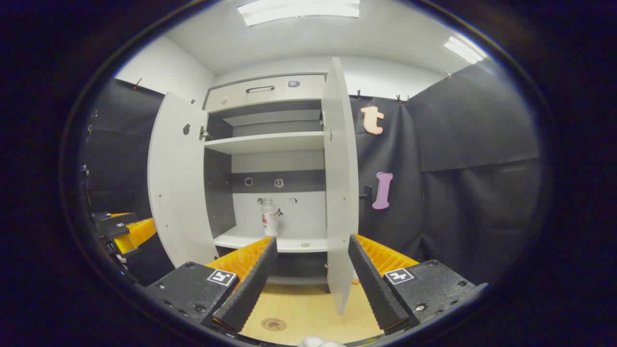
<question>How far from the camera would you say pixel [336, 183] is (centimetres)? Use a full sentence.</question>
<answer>Pixel [336, 183] is at a depth of 35.8cm.</answer>
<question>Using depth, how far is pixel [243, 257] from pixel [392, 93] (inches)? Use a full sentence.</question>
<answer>Taking depth into account, pixel [243, 257] and pixel [392, 93] are 59.2in apart.</answer>
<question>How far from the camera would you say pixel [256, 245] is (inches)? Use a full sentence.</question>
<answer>The z-distance from the camera to pixel [256, 245] is 4.8in.</answer>
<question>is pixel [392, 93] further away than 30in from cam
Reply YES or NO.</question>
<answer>YES</answer>
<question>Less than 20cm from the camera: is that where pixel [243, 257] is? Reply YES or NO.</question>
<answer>YES</answer>
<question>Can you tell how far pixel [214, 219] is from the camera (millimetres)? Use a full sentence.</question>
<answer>Measured from the camera, pixel [214, 219] is 548mm away.</answer>
